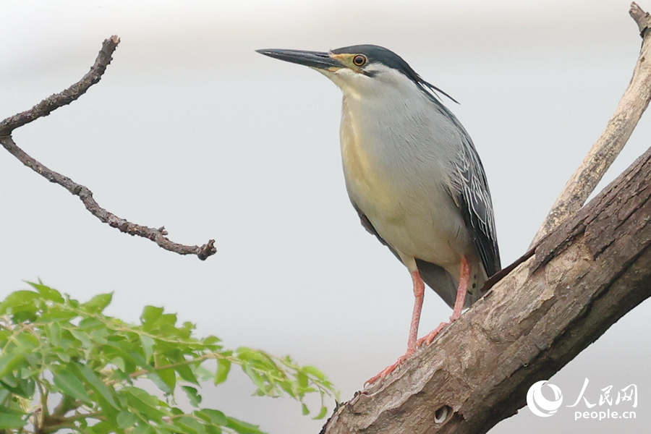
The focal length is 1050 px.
How far is the bird from where the picture was taken (cm)? Number only. 72.4
Check whether the bird measures more than 6.9cm from side to side. Write 1 for yes and 0 for no. 1
